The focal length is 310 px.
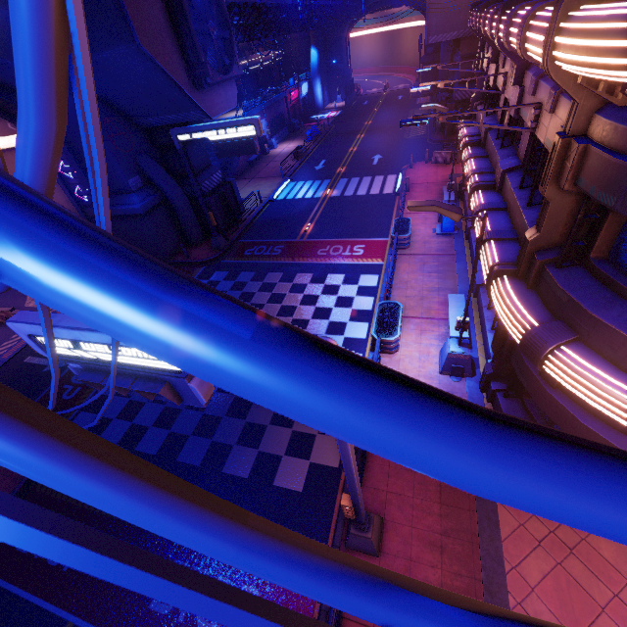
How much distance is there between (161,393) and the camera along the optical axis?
15.3 feet

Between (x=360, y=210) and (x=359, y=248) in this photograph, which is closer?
(x=359, y=248)

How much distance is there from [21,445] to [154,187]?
2285cm

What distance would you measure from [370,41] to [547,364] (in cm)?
9767

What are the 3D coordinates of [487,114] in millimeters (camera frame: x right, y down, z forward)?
(8429, -9663, 15195)

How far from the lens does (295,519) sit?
8797mm

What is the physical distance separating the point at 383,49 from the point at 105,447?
98.0m

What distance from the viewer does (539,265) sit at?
668 centimetres

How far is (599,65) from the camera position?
394 centimetres

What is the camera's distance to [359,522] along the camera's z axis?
7.34m

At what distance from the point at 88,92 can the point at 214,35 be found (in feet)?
68.5

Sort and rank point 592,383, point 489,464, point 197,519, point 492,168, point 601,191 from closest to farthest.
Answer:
point 489,464 → point 197,519 → point 601,191 → point 592,383 → point 492,168

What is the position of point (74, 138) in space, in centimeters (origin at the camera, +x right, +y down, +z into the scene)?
(-1326, -972, 1742)

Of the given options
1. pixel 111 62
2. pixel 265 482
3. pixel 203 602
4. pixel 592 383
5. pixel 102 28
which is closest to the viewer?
pixel 203 602

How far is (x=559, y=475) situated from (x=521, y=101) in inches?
467

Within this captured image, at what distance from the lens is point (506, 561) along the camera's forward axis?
728 centimetres

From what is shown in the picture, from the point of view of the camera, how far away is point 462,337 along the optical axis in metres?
11.4

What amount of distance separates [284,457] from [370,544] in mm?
3642

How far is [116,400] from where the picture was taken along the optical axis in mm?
13172

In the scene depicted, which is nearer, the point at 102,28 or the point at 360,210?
the point at 102,28

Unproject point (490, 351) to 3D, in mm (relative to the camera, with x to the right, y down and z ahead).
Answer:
(6121, 1306, 10852)

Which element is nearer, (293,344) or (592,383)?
(293,344)

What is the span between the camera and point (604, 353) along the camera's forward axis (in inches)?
216
